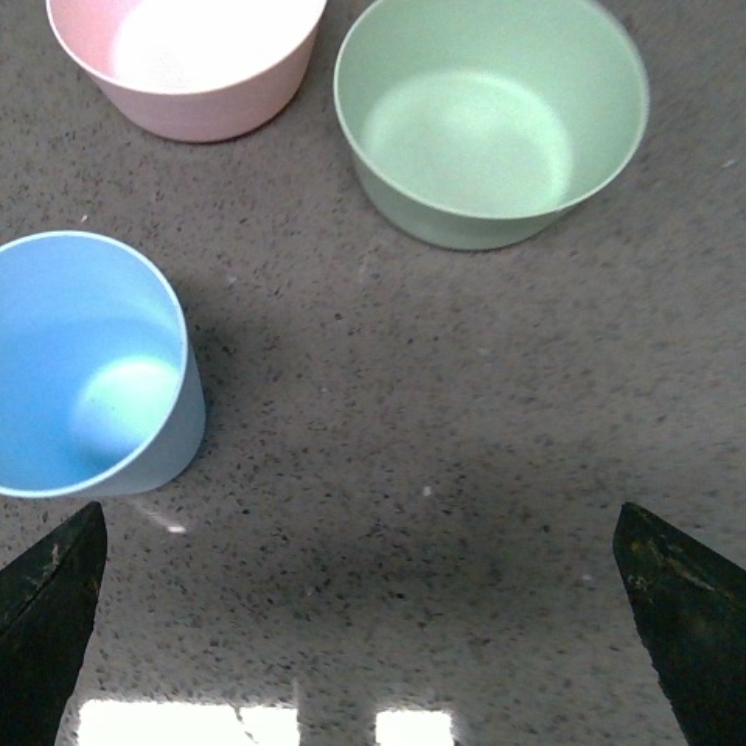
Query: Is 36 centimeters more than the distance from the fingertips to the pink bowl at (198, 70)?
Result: yes
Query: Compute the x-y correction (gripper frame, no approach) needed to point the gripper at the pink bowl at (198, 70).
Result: left: 5.7 centimeters and up: 5.0 centimeters
